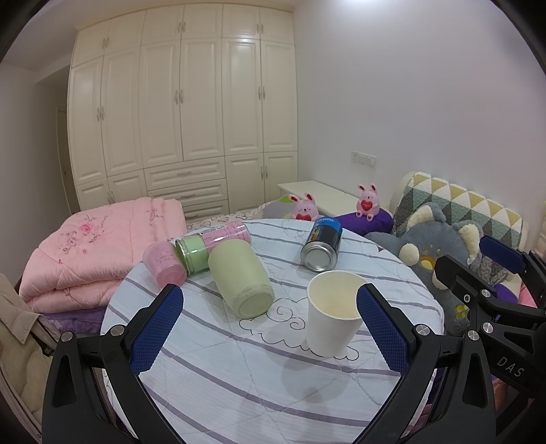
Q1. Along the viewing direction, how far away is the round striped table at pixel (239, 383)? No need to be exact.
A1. approximately 18 cm

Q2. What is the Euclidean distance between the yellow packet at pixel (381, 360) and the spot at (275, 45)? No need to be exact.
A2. not in the image

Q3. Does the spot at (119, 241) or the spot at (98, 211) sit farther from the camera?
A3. the spot at (98, 211)

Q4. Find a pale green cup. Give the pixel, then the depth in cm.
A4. (241, 277), 26 cm

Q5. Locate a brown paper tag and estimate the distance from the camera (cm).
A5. no brown paper tag in view

